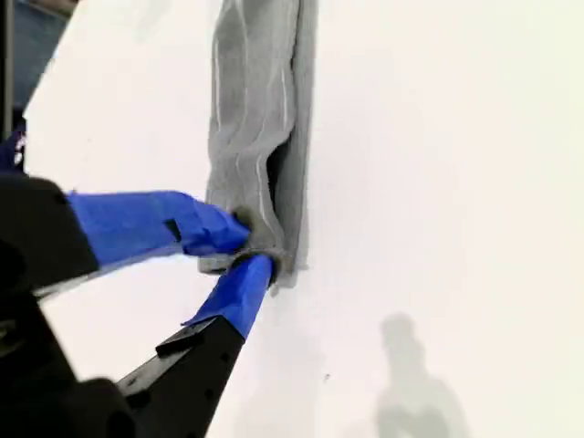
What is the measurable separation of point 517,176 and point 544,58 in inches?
2.20

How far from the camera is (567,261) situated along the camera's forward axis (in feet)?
0.56

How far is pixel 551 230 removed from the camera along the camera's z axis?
6.99 inches

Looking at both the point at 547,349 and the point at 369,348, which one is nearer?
the point at 547,349

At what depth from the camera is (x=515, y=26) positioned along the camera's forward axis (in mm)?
202

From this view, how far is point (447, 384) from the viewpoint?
19.4cm

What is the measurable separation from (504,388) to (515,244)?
0.06 metres

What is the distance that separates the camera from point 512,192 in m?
0.19

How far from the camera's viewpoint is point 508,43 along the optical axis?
0.20 metres

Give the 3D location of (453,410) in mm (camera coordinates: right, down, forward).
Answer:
(73, 88, 191)

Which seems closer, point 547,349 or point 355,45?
point 547,349

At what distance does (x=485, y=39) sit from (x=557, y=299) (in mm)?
132

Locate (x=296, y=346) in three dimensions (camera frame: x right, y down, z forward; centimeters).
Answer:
(0.0, 8.0, 25.8)

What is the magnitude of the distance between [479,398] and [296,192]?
15.3 cm

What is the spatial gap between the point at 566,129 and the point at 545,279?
0.07 m

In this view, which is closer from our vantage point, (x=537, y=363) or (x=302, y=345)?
(x=537, y=363)

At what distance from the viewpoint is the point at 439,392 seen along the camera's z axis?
19.6 cm

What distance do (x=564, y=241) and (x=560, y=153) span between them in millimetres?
39

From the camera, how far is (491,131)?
0.20 metres

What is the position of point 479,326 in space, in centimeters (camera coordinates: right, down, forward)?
(8.4, 4.9, 18.9)

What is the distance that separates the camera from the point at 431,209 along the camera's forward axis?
215 mm
